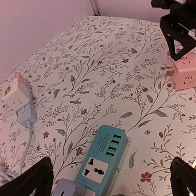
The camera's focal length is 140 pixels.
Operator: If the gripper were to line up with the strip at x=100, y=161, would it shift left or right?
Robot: I'm going with left.
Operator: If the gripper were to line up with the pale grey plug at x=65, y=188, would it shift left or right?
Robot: I'm going with left.
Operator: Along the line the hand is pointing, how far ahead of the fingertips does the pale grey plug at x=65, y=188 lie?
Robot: 19 mm along the approach axis.
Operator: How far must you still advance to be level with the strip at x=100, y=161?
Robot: 76 mm more.
